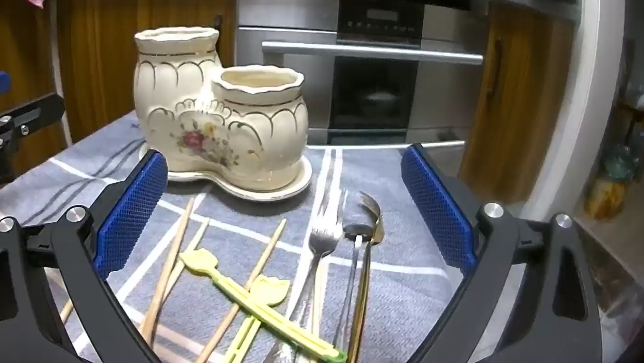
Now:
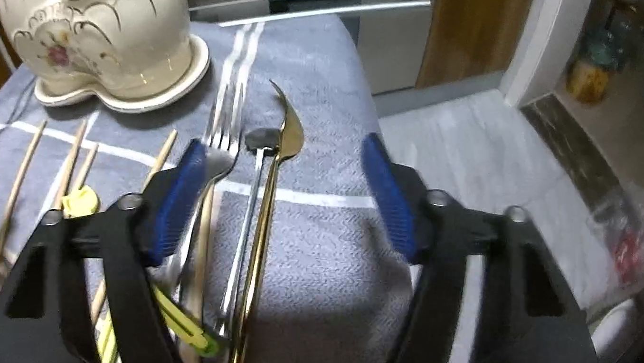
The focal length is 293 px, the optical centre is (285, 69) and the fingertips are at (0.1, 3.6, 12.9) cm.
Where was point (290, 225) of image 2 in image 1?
[381, 284]
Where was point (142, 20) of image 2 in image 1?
[287, 134]
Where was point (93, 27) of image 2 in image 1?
[250, 129]
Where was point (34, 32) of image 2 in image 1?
[179, 114]
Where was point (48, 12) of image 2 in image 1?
[197, 103]
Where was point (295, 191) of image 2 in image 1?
[382, 263]
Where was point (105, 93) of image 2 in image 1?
[224, 180]
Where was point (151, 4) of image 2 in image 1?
[295, 124]
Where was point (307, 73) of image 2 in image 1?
[382, 191]
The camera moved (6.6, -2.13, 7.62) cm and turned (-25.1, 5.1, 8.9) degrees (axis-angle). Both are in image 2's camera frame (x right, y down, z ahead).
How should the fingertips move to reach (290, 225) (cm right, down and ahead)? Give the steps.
Same point in image 1: (381, 284)
Lens distortion: too large to triangulate
Depth ≈ 13.7 cm
Right of the camera ≈ 0.2 cm
Down from the camera ≈ 8.1 cm
From the fingertips = (right, down, depth) − fingertips = (0.2, 8.1, 13.7) − (0.1, 3.6, 12.9) = (0.1, 4.5, 0.8) cm
Between the fingers? no
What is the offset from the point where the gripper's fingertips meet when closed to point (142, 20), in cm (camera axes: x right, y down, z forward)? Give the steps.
Same point in image 1: (287, 134)
Lens distortion: too large to triangulate
Depth ≈ 15.8 cm
Right of the camera ≈ -8.5 cm
Down from the camera ≈ -2.9 cm
From the fingertips = (right, down, depth) − fingertips = (-8.5, -2.9, 15.8) − (0.1, 3.6, 12.9) = (-8.6, -6.5, 2.9) cm
Between the fingers? no
